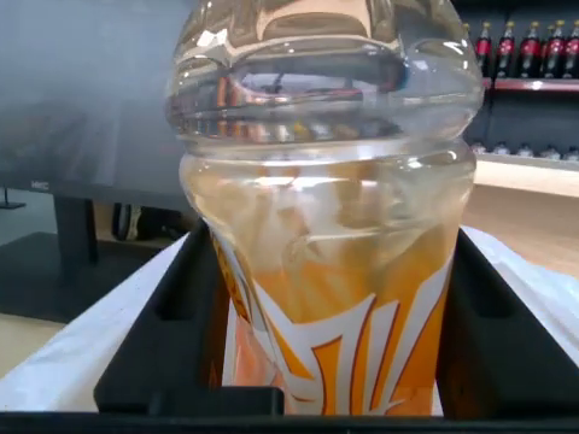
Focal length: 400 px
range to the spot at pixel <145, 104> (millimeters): 381
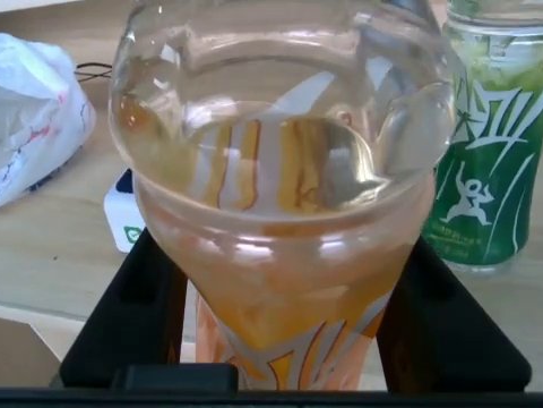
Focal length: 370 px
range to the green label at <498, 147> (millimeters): 194
